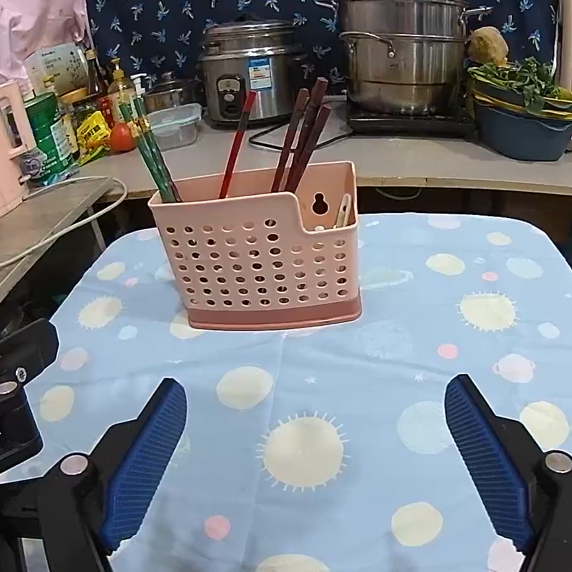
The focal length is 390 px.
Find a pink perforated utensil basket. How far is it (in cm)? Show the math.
Location: (251, 260)
Endpoints: (168, 259), (357, 240)
Size in the image = √((357 - 168)² + (259 - 240)²) = 190 px
Physical size ≈ 18.0 cm
Depth = focal length · physical size / size in the image = 390 · 18.0 / 190 = 36.9 cm
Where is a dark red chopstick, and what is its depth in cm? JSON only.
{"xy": [251, 97], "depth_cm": 32.7}
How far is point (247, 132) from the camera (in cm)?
86.7
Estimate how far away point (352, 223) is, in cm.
36.3
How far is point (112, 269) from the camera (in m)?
0.519
